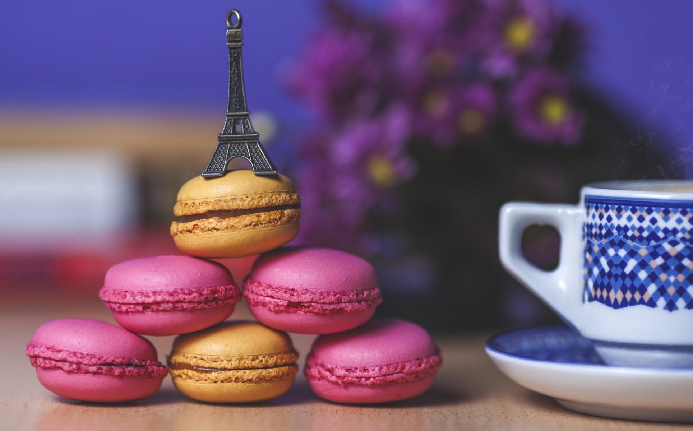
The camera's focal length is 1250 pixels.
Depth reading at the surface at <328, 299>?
40 cm
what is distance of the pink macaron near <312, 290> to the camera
40 cm
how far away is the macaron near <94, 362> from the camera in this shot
40 cm
